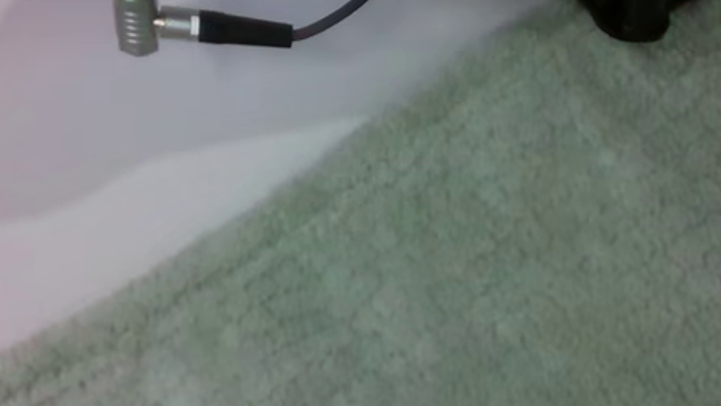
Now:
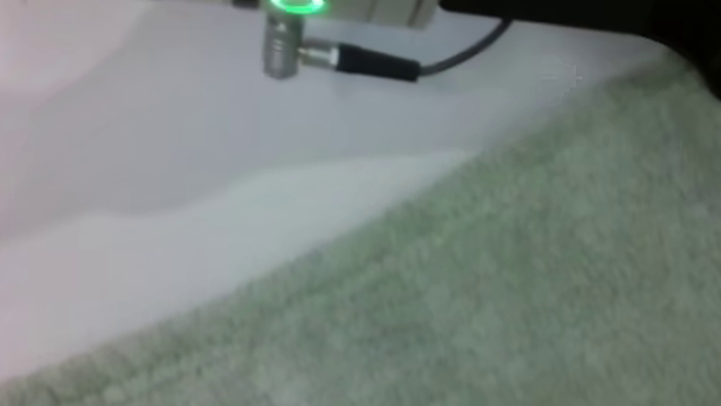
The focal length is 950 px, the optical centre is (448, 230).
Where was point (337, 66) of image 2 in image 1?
[199, 37]
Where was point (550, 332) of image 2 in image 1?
[457, 305]
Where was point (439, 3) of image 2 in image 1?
out of view
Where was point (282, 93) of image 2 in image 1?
[156, 73]
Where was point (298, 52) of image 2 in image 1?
[154, 24]
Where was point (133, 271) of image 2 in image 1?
[6, 283]
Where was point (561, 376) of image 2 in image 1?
[472, 351]
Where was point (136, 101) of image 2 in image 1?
out of view
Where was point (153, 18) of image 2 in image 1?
[13, 5]
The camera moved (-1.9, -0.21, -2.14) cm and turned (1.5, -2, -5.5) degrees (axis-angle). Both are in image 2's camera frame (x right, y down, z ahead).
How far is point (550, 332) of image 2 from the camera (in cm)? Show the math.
Same point in image 1: (457, 305)
Lens distortion: small
Corrected for the turn = (457, 305) rotated by (-1.5, 2, 5.5) degrees = (482, 332)
Shift in x = 482 − 550 = -68 px
Pixels from centre = 482 − 448 = 34 px
Depth = (focal length × move right − pixels from centre × move ahead) ÷ shift = (950 × (-1.9) − 34 × (-2.14)) ÷ (-68) = (-1805 − (-72.76)) ÷ (-68) = -1732.24 ÷ (-68) = 25.5 cm
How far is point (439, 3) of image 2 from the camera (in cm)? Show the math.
Same point in image 1: out of view, so can't triangulate
Depth by eye ≈ 23.9 cm
